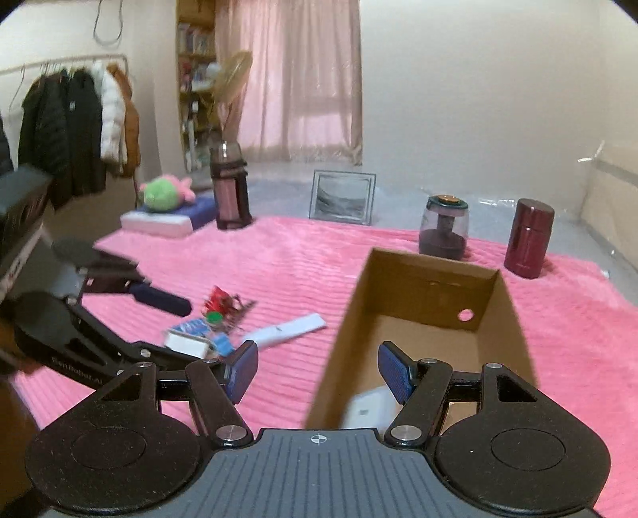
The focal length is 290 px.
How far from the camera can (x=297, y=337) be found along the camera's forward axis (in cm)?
49.4

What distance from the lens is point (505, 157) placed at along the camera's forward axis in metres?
1.159

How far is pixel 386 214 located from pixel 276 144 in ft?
5.365

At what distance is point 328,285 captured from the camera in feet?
2.049

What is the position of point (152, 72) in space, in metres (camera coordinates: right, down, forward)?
(-1.166, -1.435, 1.512)

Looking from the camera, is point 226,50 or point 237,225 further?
point 226,50

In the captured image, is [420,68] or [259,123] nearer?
[420,68]

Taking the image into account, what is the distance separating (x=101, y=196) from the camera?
1494mm

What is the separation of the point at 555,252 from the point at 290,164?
192.5 cm

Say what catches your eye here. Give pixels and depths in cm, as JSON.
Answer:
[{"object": "green-lidded jar", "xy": [445, 227], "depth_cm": 67.7}, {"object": "maroon cylinder", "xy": [528, 243], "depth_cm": 61.1}, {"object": "white stick", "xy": [287, 328], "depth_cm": 50.1}, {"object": "dark bottle", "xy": [231, 187], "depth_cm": 90.2}, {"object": "pink blanket", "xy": [302, 255], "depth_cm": 73.3}, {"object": "plush toy", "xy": [167, 193], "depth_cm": 94.4}]

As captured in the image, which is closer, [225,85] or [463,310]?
[463,310]

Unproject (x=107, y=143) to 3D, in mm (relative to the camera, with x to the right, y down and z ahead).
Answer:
(-1009, -632, 1069)

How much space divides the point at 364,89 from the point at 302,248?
3.304 feet

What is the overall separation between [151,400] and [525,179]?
5.315ft

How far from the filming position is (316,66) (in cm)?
188.1

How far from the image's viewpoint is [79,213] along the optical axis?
4.524 feet

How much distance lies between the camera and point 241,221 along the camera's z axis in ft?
3.142

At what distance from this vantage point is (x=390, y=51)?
1.105 metres
